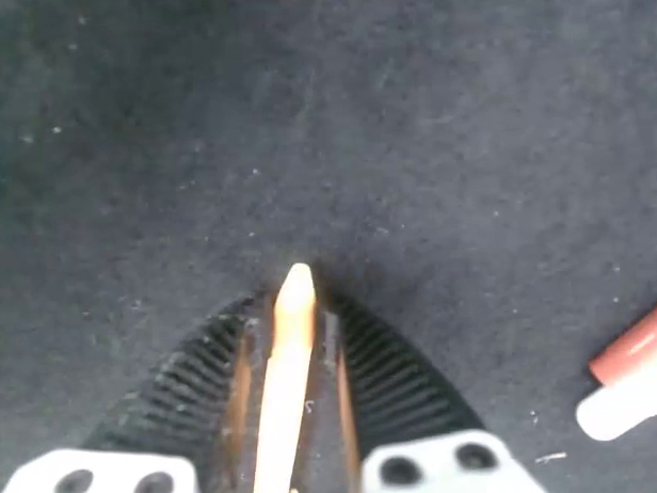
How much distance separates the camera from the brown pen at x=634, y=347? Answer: approximately 12.2 centimetres
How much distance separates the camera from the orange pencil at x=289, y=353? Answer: approximately 12.3 centimetres
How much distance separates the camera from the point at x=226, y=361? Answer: approximately 10.1 centimetres
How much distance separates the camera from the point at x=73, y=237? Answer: approximately 11.5 centimetres
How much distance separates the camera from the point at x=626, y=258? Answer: approximately 11.1 centimetres
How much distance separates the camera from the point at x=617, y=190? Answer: approximately 10.3 centimetres
